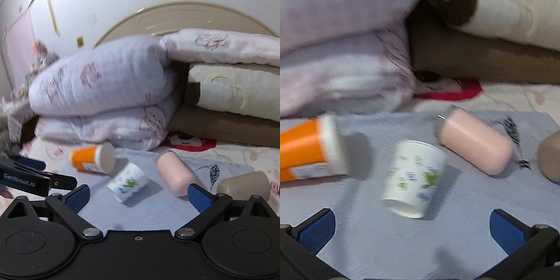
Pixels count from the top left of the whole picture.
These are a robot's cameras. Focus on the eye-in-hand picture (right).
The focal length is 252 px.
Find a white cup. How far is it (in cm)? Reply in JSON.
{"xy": [412, 179], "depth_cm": 29.5}
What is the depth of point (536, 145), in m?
0.42
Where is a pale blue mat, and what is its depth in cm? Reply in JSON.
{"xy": [374, 248], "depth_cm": 29.5}
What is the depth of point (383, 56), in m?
0.38
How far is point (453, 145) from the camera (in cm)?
36.9
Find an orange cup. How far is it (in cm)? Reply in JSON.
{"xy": [296, 155], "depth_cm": 30.1}
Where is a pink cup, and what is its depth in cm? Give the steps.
Position in the image: (474, 144)
Edges: (444, 122), (508, 162)
Apparent span = sqrt((508 - 444)**2 + (162 - 122)**2) = 75 px
Physical span ~ 11.0 cm
Distance from the camera = focal length * physical span / apparent span = 252 * 11.0 / 75 = 37.0 cm
